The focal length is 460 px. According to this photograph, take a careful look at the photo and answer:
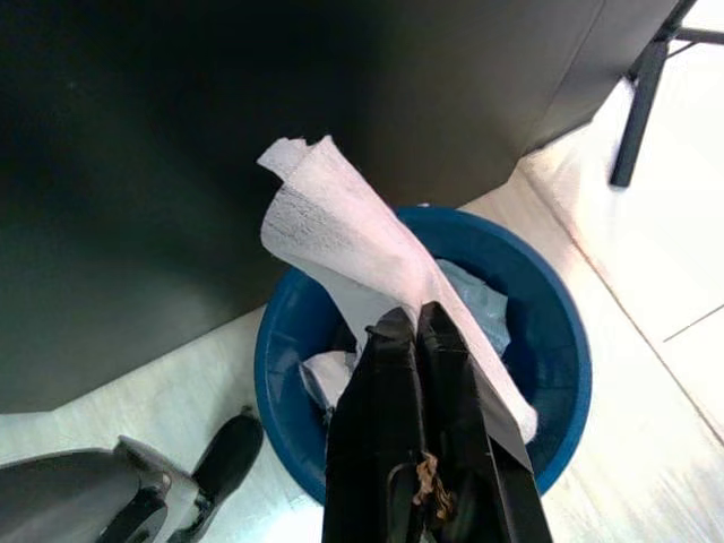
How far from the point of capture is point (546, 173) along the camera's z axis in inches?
27.65

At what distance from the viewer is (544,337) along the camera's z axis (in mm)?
427

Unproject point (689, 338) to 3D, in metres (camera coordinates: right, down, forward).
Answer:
(0.453, 0.102, 0.626)

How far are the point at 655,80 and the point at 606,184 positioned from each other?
0.162 meters

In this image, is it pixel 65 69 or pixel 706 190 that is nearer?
pixel 65 69

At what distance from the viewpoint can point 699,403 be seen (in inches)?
23.78

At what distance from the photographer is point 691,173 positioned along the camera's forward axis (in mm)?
686

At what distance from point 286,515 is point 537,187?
58.5 centimetres

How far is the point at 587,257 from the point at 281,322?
485 mm

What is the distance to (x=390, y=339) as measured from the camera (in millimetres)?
84

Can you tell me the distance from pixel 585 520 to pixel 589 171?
1.591 feet

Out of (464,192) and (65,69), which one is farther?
(464,192)

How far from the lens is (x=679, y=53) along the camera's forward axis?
73.8 centimetres

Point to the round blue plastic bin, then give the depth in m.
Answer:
(543,329), 0.427 m

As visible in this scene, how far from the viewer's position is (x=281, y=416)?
388mm

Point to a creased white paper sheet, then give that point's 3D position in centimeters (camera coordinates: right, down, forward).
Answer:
(341, 236), at (-0.4, -0.7, 11.1)

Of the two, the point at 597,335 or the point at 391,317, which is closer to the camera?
the point at 391,317

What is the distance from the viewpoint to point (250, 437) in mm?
597

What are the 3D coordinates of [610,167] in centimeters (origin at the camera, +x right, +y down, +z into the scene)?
(38.3, -14.8, 69.9)
